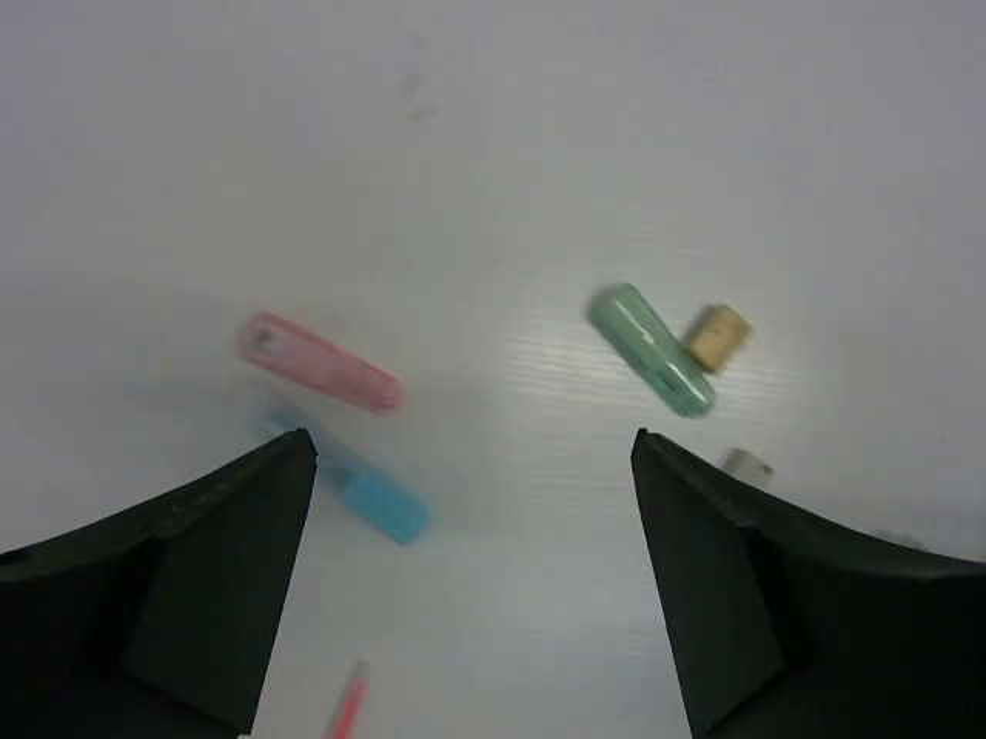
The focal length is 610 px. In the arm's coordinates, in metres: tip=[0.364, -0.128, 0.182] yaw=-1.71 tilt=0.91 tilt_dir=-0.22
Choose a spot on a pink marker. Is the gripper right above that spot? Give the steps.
Pink marker: pixel (271, 342)
Spot straight below the gripper: (451, 417)
Offset right in the picture ≈ -0.090 m
Offset up in the picture ≈ 0.039 m
Picture right, in the arm's axes = (cos(yaw), sin(yaw)) = (cos(-1.71), sin(-1.71)) = (-0.139, -0.990)
Picture up, in the arm's axes = (-sin(yaw), cos(yaw)) = (0.990, -0.139)
Move = offset right · picture right + offset up · picture up = -0.090 · (-0.139, -0.990) + 0.039 · (0.990, -0.139) = (0.051, 0.084) m
New position = tip + move = (0.364, -0.128) + (0.051, 0.084) = (0.415, -0.044) m
Length of the move = √(0.051² + 0.084²) = 0.098 m
Lined up (within 0.02 m)? 0.098 ≥ 0.02, so no
